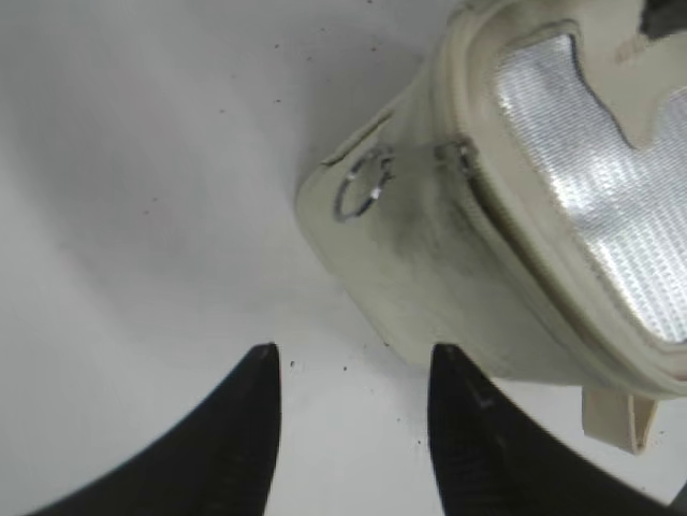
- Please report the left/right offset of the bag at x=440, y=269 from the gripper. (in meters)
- right 0.031 m
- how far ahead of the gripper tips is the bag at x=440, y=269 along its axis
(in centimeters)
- 7.2 cm
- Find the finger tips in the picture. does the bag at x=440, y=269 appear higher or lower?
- higher
